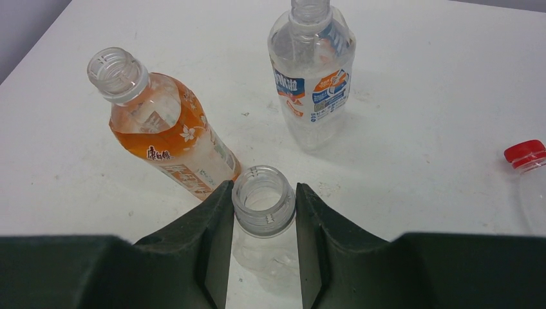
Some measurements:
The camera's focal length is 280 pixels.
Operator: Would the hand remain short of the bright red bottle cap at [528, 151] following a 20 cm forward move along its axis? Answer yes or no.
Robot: no
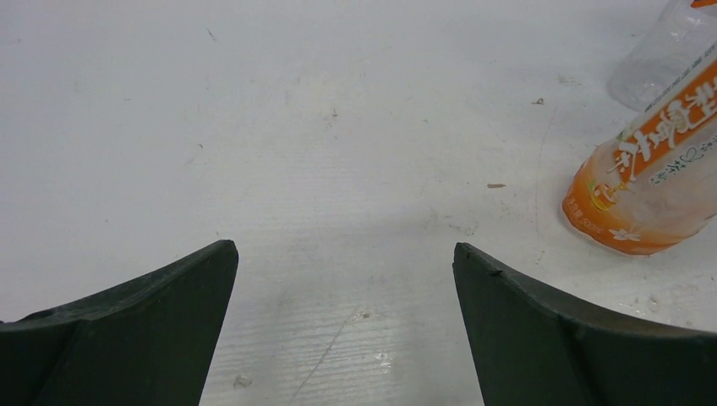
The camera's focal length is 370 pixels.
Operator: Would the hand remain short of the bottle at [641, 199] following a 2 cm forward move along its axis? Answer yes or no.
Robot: yes
